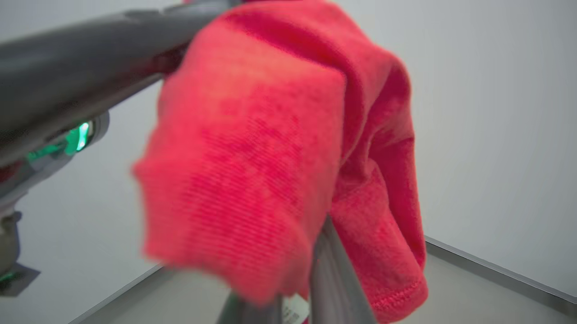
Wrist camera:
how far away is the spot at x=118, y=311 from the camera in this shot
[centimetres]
55 cm.
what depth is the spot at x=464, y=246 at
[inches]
23 in.
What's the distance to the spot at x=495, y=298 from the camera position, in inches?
22 in.
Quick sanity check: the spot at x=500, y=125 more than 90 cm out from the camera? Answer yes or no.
No.
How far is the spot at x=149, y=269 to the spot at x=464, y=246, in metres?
0.84 m.
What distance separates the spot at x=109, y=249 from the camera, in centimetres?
48 cm.
